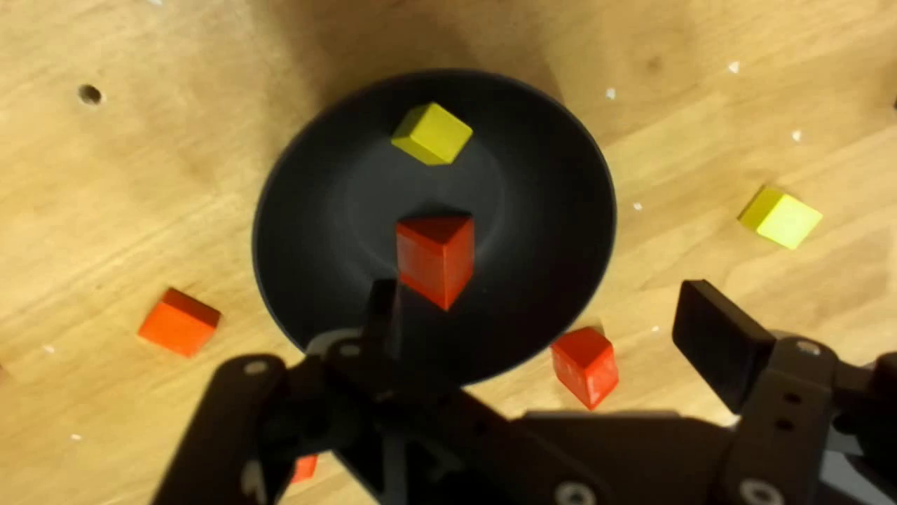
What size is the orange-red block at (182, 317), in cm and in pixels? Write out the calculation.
Physical size ≈ 3.1 cm
Edges: (167, 348), (192, 298)
Apparent size = √((192 - 167)² + (348 - 298)²) = 56 px
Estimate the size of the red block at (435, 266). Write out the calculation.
Physical size ≈ 4.9 cm
Edges: (435, 217), (435, 303)
Apparent size = 303 - 217 = 86 px
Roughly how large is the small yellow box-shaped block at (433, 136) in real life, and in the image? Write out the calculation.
Physical size ≈ 3.1 cm
Edges: (405, 117), (458, 153)
Apparent size = √((458 - 405)² + (153 - 117)²) = 64 px
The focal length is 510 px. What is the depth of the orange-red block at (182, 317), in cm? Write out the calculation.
Depth = focal length · physical size / apparent size = 510 · 3.1 / 56 = 28.2 cm
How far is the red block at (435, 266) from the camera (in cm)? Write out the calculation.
Depth = focal length · physical size / apparent size = 510 · 4.9 / 86 = 29.1 cm
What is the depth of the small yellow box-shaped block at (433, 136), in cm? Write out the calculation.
Depth = focal length · physical size / apparent size = 510 · 3.1 / 64 = 24.7 cm
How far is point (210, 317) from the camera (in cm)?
30.1
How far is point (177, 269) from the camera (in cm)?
29.3
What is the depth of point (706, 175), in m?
0.32
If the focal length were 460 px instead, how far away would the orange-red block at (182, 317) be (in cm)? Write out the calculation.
Depth = focal length · physical size / apparent size = 460 · 3.1 / 56 = 25.5 cm
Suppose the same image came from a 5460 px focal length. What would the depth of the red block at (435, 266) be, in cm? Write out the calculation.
Depth = focal length · physical size / apparent size = 5460 · 4.9 / 86 = 311.1 cm
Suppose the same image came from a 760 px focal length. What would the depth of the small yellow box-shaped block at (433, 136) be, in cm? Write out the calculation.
Depth = focal length · physical size / apparent size = 760 · 3.1 / 64 = 36.8 cm
